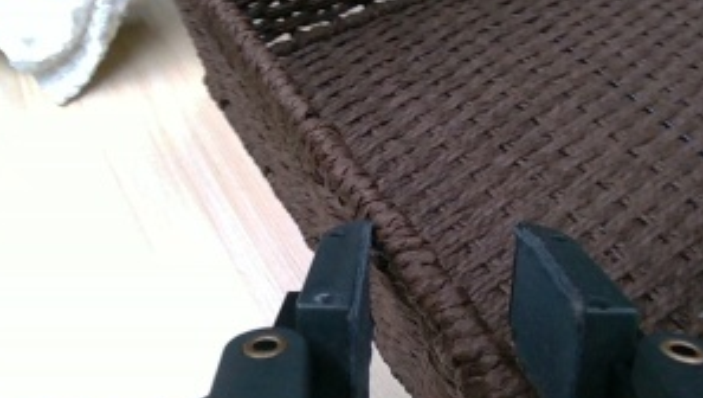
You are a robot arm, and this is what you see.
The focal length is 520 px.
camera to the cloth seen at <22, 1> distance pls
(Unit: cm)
30.3
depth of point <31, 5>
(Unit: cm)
30.2
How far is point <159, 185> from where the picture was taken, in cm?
26.9
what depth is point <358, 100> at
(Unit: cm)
25.5
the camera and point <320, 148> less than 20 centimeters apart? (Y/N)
Y.
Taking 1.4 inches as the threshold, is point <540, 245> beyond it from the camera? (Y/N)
Y.
